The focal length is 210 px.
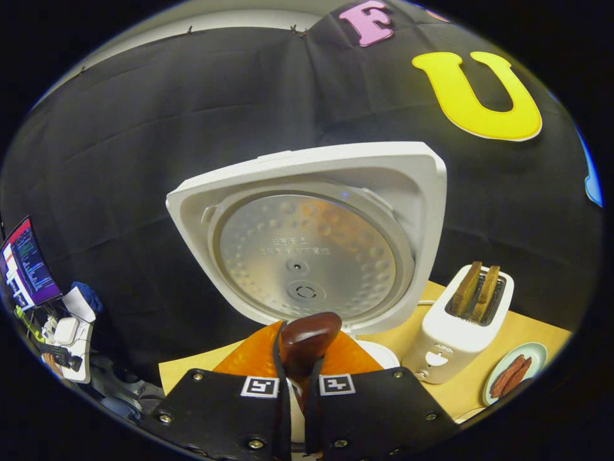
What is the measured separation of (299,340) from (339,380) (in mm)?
29

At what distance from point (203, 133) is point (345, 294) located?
800mm

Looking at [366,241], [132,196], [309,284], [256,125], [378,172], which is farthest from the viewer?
[256,125]

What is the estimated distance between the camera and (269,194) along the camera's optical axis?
0.131 m

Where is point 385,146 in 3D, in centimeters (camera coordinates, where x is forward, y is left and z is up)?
(10.4, -4.6, 5.4)

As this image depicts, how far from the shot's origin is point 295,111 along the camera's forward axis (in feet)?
2.192

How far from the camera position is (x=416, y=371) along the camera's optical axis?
21.5 centimetres

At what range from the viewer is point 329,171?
0.113 meters

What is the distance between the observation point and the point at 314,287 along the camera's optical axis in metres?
0.175

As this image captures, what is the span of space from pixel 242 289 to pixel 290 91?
2.628 feet

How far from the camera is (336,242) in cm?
14.1

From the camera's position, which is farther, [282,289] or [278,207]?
[282,289]

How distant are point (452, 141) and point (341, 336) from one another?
1.568ft

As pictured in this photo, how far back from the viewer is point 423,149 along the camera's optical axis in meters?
0.092

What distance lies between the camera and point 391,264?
5.55 inches

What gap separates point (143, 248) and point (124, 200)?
23.5cm

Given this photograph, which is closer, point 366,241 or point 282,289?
point 366,241

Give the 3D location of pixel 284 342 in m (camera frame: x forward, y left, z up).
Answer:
(0.084, 0.010, -0.060)

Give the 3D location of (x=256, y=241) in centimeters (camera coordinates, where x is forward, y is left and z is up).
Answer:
(15.9, 4.0, -0.9)

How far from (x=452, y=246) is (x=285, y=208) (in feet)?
1.527

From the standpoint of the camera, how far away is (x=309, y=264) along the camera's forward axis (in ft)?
0.522

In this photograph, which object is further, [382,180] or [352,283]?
[352,283]

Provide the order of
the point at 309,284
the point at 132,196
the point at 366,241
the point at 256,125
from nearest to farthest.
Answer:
the point at 366,241, the point at 309,284, the point at 132,196, the point at 256,125
